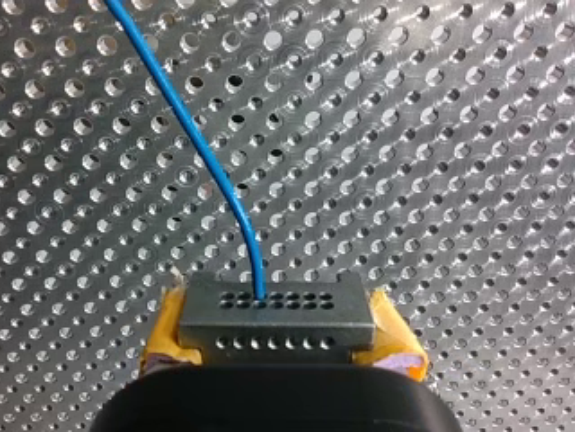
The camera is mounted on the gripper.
Question: Give the 3D distance separating point 241,261 and point 471,126.
Options: 15.0 centimetres | 10.5 centimetres
Answer: 15.0 centimetres

Question: For this image, determine the depth of point 574,369.
Options: 38.3 centimetres | 23.3 centimetres
Answer: 38.3 centimetres

Question: Quick one: depth of point 81,362?
Options: 36.4 centimetres | 72.1 centimetres
Answer: 36.4 centimetres

Question: Which one's nearer, point 241,261 or point 279,31?
Options: point 279,31 | point 241,261
Answer: point 279,31

